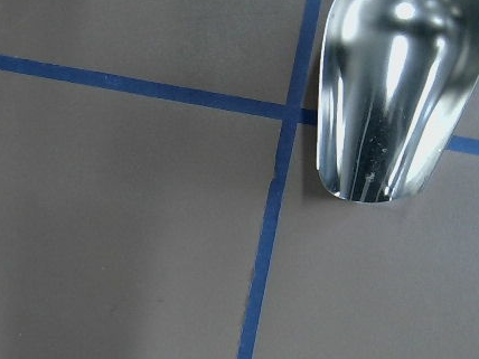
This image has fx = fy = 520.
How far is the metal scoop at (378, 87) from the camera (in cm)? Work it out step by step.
Actual size ≈ 9.0 cm
Opposite edges: (319, 85), (471, 91)
Size in pixels = √((471 − 319)² + (91 − 85)²) = 152 px
Distance from the camera = focal length × actual size / size in pixels = 520 × 9.0 / 152 = 30.8 cm
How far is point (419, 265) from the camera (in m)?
0.346
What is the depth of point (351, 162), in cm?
33.0
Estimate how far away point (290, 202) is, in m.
0.347
